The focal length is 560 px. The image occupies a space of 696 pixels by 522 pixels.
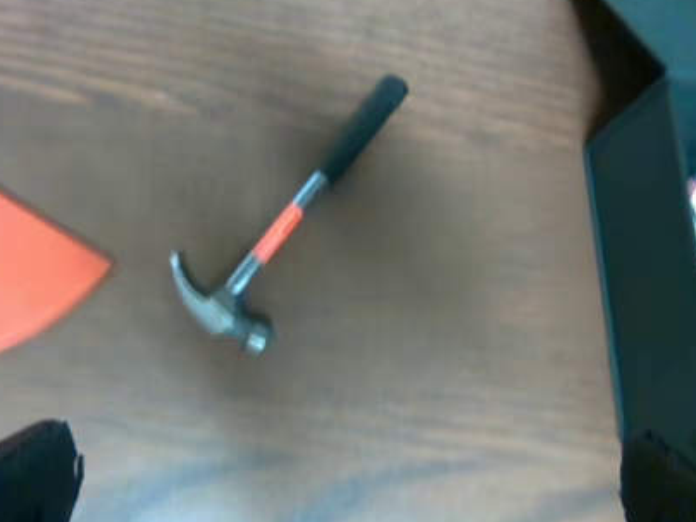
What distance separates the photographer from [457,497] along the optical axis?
0.28 metres

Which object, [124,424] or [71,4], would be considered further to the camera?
[71,4]

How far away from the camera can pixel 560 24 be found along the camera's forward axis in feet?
1.23

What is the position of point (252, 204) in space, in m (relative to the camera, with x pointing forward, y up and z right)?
(0.310, 0.031, -0.053)

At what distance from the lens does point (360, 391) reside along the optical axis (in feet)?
0.95

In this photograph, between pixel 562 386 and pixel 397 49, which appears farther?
pixel 397 49

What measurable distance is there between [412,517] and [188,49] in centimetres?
28.8

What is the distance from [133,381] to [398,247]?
0.15 meters

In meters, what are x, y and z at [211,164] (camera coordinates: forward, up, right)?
(0.313, 0.054, -0.077)

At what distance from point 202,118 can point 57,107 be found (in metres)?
0.08

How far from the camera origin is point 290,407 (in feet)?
0.92

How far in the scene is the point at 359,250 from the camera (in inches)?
12.22

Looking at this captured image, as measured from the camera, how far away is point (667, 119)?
0.901 feet

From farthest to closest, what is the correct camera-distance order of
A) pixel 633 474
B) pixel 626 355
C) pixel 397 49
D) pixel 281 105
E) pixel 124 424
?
pixel 397 49, pixel 281 105, pixel 626 355, pixel 124 424, pixel 633 474

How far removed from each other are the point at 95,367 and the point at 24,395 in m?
0.03

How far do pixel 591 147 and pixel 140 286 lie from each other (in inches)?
10.83

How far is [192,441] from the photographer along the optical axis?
27.1 cm

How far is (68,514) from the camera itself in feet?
0.31

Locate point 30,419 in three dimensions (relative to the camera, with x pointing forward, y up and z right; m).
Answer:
(0.264, -0.075, -0.150)

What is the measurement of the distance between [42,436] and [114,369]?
0.665 feet

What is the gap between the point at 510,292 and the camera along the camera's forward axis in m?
0.32

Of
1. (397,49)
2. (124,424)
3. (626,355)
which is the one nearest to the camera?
(124,424)

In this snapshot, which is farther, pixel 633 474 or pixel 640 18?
pixel 640 18
